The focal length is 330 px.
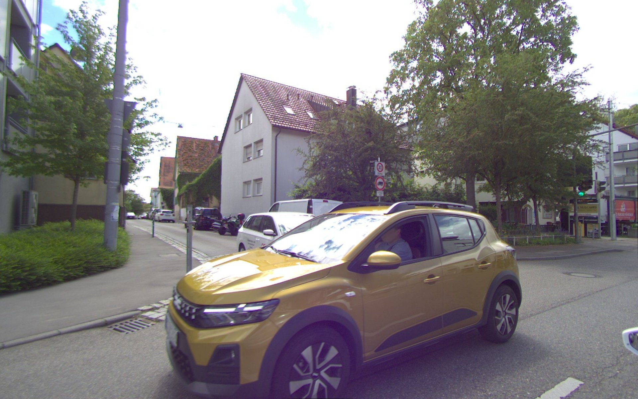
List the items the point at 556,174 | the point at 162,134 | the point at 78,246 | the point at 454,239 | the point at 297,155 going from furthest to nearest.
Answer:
the point at 297,155
the point at 556,174
the point at 162,134
the point at 78,246
the point at 454,239

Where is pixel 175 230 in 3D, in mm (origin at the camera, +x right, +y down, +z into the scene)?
(-9612, 1836, 21630)

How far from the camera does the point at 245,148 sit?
86.9ft

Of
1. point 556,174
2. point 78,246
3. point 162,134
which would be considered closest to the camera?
point 78,246

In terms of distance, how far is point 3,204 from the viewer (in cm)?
1194

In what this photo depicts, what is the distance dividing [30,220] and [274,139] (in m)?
13.5

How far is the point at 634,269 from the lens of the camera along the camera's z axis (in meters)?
8.84

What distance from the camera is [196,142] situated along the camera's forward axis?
50.5 metres

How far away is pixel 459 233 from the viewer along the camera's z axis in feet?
11.7

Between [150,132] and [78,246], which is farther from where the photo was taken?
[150,132]

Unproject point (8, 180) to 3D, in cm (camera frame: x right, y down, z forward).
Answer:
(-1184, -79, 1237)

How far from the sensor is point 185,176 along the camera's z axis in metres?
45.4

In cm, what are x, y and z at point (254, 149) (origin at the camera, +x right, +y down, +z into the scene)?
(-514, -386, 2490)

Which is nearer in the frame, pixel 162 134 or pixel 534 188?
pixel 162 134

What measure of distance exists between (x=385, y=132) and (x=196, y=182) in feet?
95.2

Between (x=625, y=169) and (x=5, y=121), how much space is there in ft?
179

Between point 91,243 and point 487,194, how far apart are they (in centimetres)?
3070

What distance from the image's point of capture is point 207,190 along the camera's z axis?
3990cm

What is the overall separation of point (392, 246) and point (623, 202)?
3077 centimetres

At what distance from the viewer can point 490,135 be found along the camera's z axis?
501 inches

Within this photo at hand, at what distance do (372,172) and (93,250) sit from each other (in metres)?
9.70

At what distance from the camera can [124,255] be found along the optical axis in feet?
28.7
